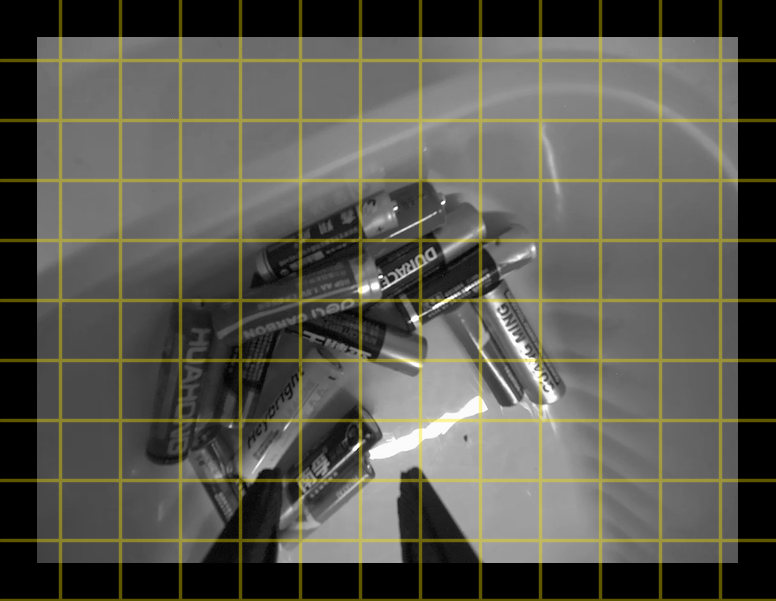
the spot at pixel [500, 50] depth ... 4 inches
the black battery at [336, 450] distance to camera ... 4 inches
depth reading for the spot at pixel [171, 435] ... 4 inches
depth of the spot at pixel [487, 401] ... 5 inches
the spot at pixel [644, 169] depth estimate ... 3 inches
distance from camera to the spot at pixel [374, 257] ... 4 inches
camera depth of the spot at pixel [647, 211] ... 3 inches
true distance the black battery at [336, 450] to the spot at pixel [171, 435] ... 2 inches
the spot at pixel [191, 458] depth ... 4 inches
